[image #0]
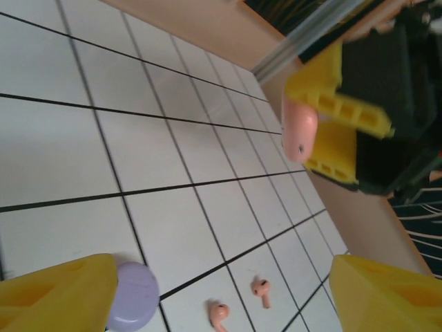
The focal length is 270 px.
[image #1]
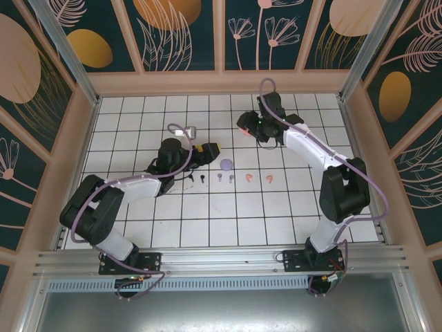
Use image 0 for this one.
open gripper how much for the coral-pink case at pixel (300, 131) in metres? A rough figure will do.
0.02 m.

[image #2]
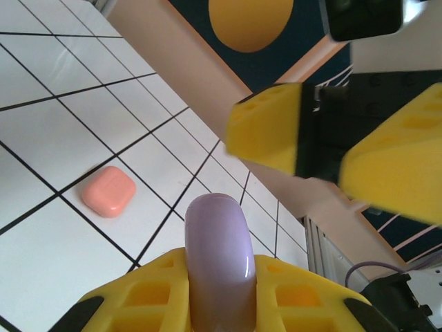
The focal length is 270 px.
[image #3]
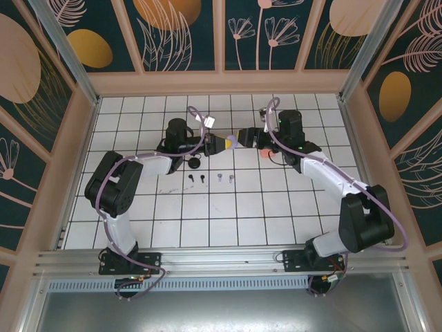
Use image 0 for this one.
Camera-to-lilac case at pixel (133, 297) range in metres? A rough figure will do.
0.20 m.

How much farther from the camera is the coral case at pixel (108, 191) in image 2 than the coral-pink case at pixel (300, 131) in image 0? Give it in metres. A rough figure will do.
0.10 m.

